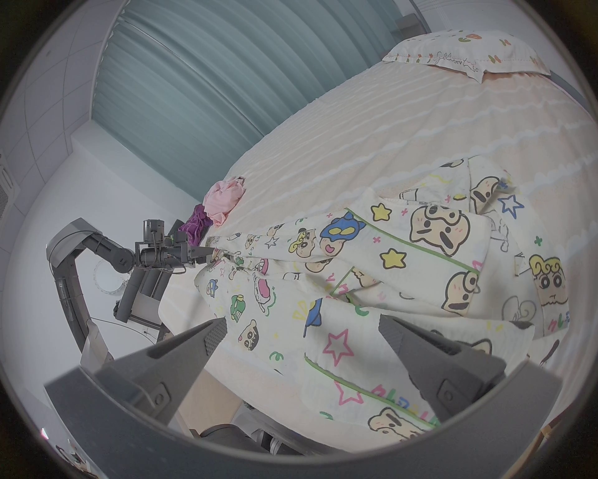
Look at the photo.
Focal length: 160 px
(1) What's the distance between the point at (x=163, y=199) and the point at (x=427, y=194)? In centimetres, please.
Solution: 285.9 cm
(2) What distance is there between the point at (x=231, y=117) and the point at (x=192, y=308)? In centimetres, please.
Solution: 171.1 cm
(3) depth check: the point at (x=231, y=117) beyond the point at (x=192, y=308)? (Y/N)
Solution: Y
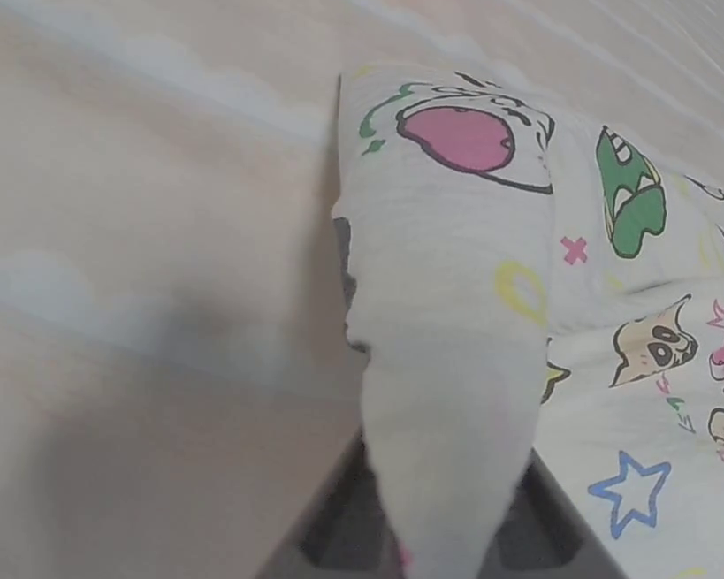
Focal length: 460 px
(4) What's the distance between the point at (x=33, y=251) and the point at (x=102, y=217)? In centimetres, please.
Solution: 1.9 cm
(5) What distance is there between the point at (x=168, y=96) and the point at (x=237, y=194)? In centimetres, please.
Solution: 3.7 cm
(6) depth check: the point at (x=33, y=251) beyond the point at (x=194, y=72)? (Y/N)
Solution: N
